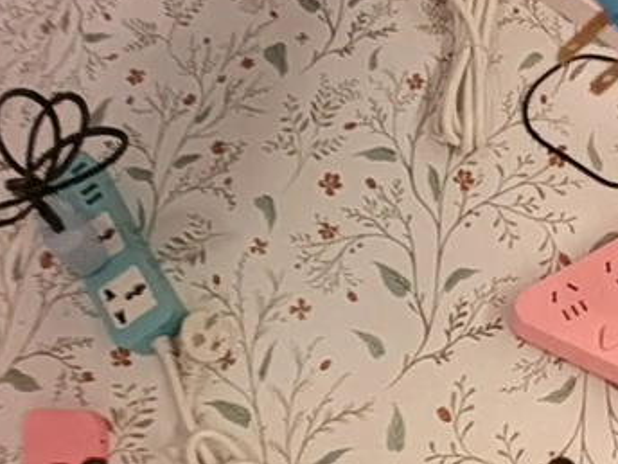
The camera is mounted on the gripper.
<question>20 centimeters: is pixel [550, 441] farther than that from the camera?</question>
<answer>Yes.</answer>
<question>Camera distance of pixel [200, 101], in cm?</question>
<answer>Approx. 48.3 centimeters.</answer>
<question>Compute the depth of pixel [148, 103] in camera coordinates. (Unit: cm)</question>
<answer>Approx. 49.1 centimeters.</answer>
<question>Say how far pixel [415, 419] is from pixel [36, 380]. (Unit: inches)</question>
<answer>Approx. 11.1 inches.</answer>
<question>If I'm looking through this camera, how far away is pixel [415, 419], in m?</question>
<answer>Approx. 0.382 meters.</answer>
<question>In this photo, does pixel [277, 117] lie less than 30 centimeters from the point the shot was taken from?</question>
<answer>No.</answer>
